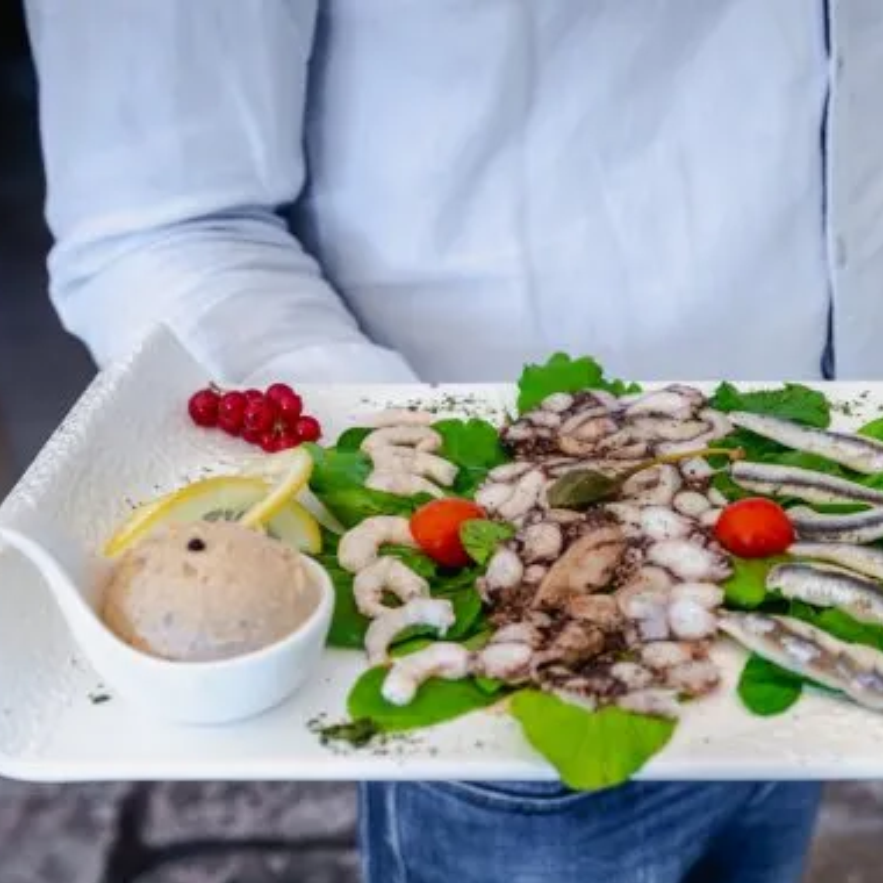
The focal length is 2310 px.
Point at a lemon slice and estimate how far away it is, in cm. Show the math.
Location: (219, 510)
Edge pixels: (117, 528), (307, 512)
Size in the image = sqrt((307 - 117)^2 + (528 - 512)^2) = 191 px
Physical size: about 5.7 cm
Distance = focal length * physical size / size in the image = 2310 * 5.7 / 191 = 68.9 cm
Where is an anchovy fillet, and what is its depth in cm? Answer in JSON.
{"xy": [844, 665], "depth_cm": 64.3}
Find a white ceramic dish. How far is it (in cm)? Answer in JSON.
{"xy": [161, 675], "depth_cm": 62.2}
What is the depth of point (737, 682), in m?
0.655
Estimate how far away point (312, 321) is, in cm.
79.0
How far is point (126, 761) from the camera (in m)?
0.624
